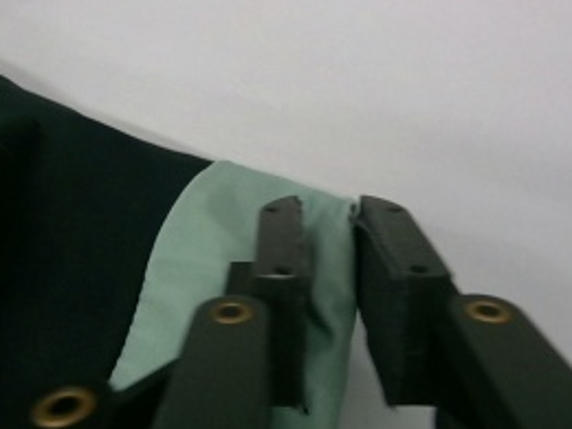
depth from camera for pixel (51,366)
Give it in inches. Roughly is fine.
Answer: About 5 inches.
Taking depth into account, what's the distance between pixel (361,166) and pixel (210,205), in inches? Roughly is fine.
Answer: About 3 inches.
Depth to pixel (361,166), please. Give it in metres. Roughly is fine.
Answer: About 0.17 metres.
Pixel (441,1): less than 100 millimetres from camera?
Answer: No.
